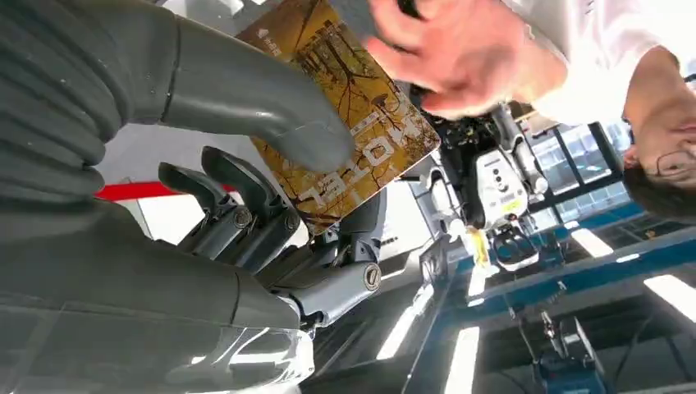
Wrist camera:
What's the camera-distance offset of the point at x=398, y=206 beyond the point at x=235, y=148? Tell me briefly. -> About 643 cm.
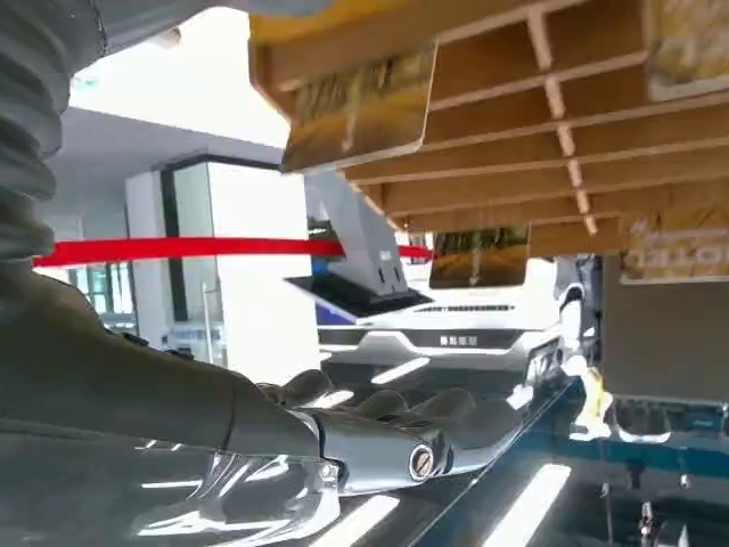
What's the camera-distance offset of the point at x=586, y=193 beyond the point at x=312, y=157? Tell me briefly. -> About 7 cm.
